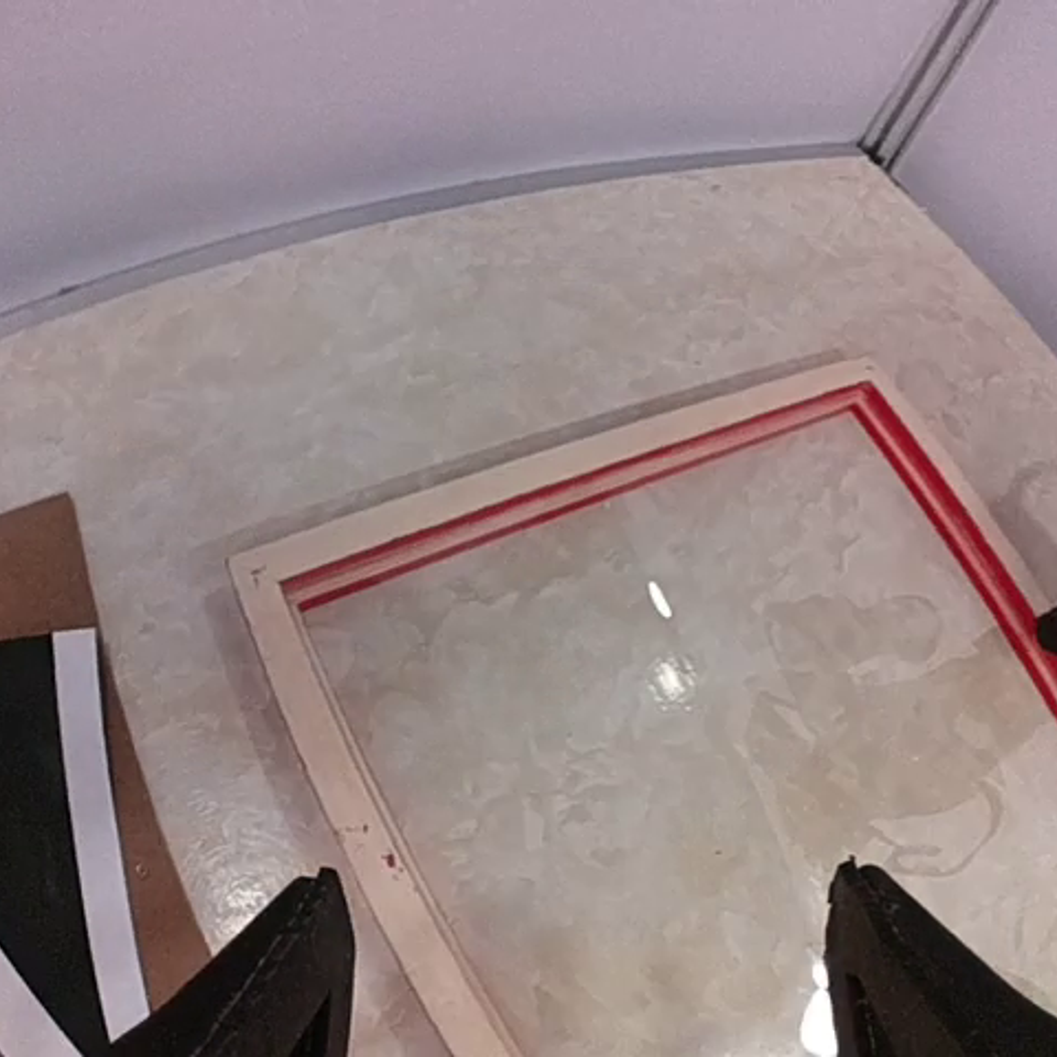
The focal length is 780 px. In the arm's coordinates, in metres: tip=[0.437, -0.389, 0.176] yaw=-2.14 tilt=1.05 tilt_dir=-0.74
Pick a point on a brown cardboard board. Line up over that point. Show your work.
Brown cardboard board: at (5, 578)
Where the gripper would land: (457, 947)
Offset right in the image: about -0.179 m
Offset up in the image: about 0.107 m
Image right, in the arm's axes = (cos(yaw), sin(yaw)) = (cos(-2.14), sin(-2.14)) = (-0.539, -0.842)
Image up, in the arm's axes = (-sin(yaw), cos(yaw)) = (0.842, -0.539)
Move = offset right * image right + offset up * image up = -0.179 * (-0.539, -0.842) + 0.107 * (0.842, -0.539) = (0.187, 0.093) m
Target = tip + move = (0.437, -0.389) + (0.187, 0.093) = (0.624, -0.296) m
Distance to move = sqrt(0.187^2 + 0.093^2) = 0.209 m
Lined up before moving (within 0.02 m)? 0.209 >= 0.02, so no
